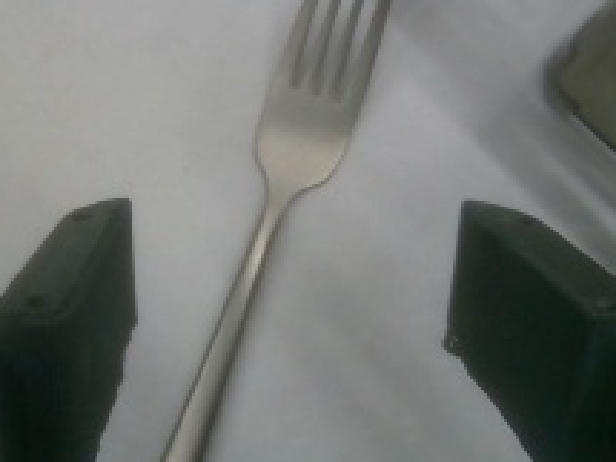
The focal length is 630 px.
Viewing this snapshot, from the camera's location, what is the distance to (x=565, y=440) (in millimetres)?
78

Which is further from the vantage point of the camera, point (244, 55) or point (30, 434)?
point (244, 55)

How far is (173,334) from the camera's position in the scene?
158mm

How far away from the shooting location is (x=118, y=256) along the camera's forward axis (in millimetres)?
93

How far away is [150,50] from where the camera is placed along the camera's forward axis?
166 millimetres

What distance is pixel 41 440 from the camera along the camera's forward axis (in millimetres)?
69

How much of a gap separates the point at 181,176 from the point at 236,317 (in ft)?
0.13

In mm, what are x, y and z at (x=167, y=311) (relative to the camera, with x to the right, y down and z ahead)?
(-36, 21, 158)

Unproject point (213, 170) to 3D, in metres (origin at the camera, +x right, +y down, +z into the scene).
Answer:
(-0.025, -0.016, 0.163)

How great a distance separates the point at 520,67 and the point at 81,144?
11.9cm

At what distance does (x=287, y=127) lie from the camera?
0.541ft

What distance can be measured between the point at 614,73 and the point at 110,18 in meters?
0.13

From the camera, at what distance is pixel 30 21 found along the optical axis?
0.17 m

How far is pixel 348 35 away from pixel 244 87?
31 millimetres

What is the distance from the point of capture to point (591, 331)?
0.07 meters

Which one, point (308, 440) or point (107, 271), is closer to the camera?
point (107, 271)

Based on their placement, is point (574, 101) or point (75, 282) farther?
point (574, 101)

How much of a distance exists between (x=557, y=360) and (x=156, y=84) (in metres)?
0.12

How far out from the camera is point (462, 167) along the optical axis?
6.57 inches

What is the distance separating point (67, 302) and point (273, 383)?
0.10 metres

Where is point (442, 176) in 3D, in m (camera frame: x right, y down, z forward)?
(0.034, -0.014, 0.166)
